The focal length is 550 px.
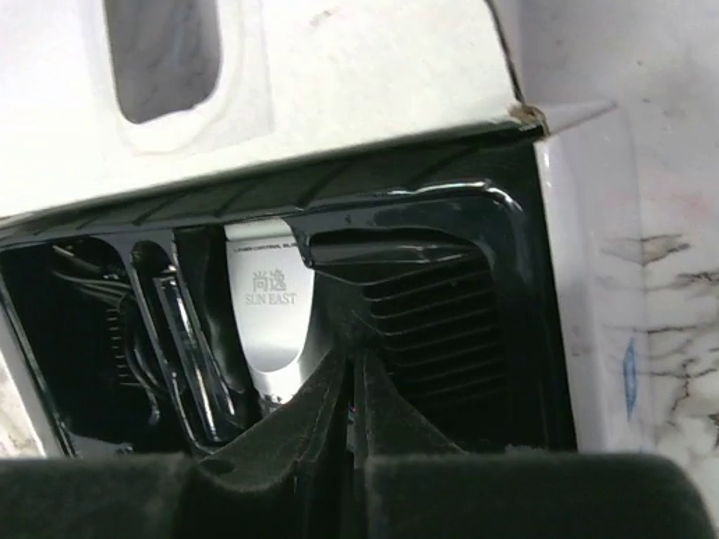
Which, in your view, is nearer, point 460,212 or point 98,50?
point 460,212

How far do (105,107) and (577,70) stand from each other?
5.18 inches

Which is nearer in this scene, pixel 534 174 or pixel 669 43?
pixel 534 174

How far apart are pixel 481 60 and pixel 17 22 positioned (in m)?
0.168

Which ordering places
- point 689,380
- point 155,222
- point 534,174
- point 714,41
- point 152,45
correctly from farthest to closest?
point 152,45 > point 155,222 > point 689,380 > point 714,41 > point 534,174

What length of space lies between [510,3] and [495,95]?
0.067 m

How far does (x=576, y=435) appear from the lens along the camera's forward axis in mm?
106

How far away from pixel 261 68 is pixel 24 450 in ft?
1.633

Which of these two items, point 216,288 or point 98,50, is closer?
point 98,50

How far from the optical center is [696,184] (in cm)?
13.2

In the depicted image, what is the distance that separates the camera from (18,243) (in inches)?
9.01

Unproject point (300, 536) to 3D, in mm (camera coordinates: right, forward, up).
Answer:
(-7, 62, -31)

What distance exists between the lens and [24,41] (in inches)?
7.23

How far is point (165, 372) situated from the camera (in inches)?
7.91

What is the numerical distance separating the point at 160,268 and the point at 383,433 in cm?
12.5

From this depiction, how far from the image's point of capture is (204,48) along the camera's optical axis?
21.0 centimetres

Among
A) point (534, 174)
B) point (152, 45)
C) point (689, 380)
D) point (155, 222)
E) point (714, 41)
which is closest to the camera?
point (534, 174)

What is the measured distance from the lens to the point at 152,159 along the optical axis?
0.498 ft

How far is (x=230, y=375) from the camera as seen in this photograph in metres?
0.185

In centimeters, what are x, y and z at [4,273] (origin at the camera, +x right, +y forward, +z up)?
(-15.9, 24.7, -0.2)

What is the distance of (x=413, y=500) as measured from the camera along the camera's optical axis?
32 mm

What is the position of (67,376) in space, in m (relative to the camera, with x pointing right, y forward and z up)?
(-0.140, 0.262, -0.051)

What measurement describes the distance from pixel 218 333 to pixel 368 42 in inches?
4.39
